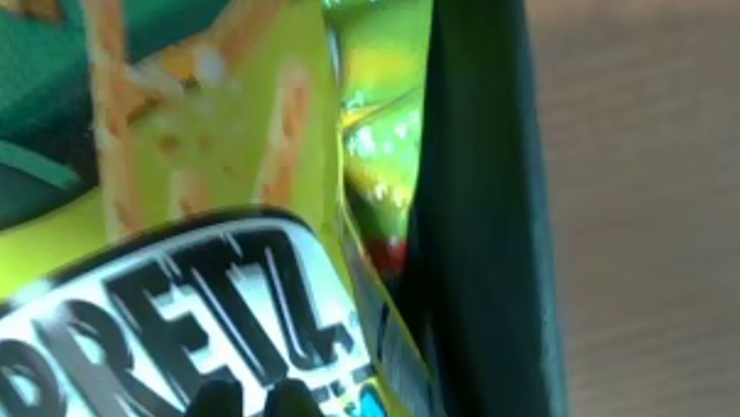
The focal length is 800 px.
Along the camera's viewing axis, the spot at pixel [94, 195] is 107 mm out.
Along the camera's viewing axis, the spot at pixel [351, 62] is 148 mm out.
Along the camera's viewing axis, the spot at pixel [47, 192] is 107 mm out.
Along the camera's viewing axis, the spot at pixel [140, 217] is 108 mm out.
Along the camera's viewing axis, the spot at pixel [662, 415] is 240 mm out.
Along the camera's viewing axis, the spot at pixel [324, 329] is 116 mm out.
